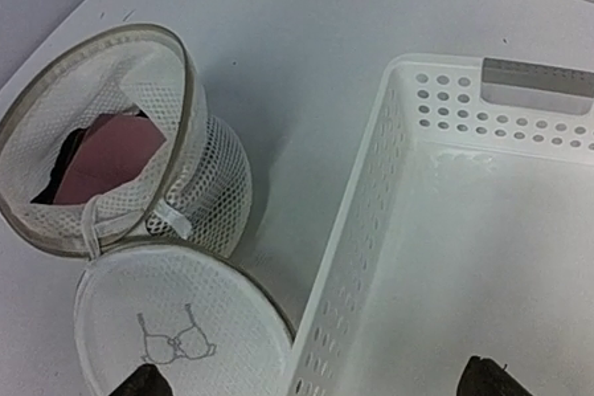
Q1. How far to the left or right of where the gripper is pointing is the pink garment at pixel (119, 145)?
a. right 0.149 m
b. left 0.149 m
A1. b.

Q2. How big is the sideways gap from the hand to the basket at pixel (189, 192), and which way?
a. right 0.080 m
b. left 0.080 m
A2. b.

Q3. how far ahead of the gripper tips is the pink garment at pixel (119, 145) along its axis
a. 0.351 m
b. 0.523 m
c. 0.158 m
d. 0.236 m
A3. d.

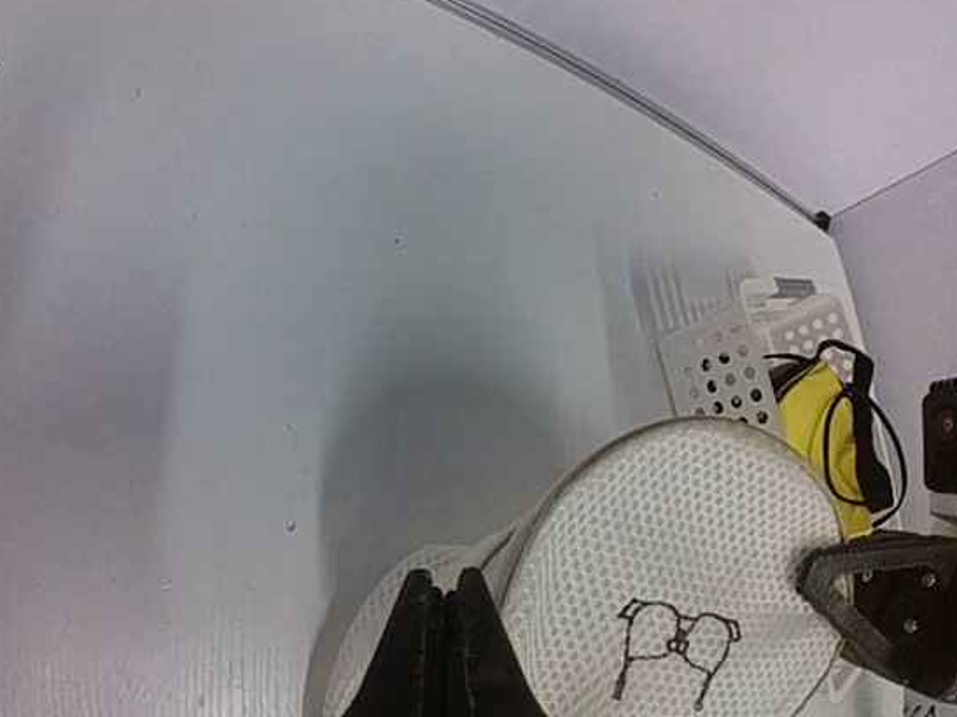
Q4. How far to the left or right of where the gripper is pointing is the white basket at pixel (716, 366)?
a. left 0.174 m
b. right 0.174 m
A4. b.

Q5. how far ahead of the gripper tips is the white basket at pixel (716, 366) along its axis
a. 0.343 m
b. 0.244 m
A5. b.

